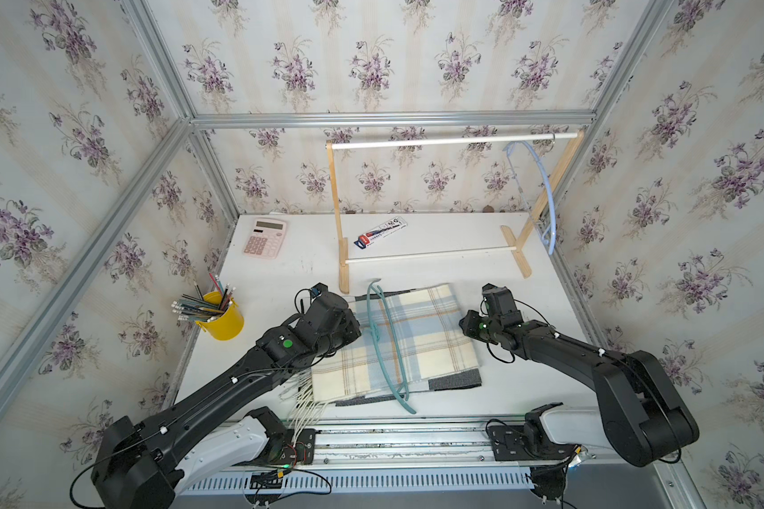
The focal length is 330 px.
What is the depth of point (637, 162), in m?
0.85
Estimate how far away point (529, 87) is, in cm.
92.9
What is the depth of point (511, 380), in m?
0.83
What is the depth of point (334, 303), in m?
0.60
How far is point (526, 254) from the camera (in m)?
1.10
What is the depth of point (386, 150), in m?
1.09
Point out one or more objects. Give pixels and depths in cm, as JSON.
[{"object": "yellow pencil cup", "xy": [228, 326], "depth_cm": 86.8}, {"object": "pink calculator", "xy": [264, 238], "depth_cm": 113.1}]
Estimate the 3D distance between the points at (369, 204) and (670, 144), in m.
0.87
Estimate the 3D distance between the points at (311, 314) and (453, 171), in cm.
78.1
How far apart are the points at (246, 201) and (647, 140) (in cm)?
125.9
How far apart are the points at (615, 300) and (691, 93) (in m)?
0.54
